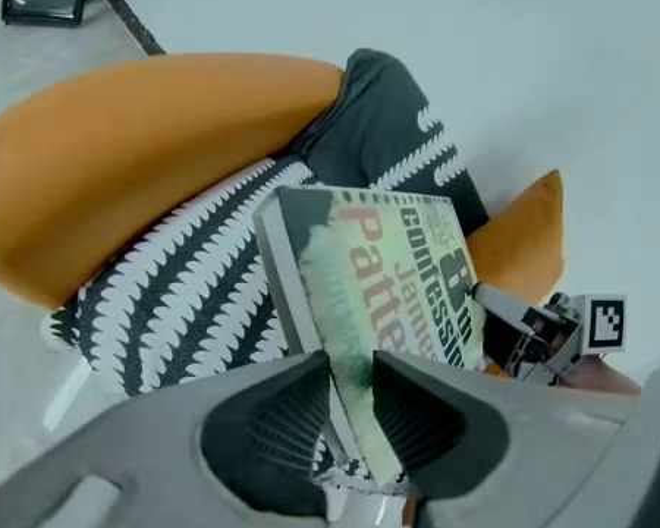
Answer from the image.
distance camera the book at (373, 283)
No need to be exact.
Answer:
0.13 meters
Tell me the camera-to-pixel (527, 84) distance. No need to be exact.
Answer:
0.29 meters
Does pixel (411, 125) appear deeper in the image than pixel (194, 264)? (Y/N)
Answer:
Y
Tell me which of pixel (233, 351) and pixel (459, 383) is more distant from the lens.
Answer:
pixel (233, 351)
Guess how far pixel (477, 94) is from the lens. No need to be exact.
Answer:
0.36 meters
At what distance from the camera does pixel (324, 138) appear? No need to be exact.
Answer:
0.46 meters
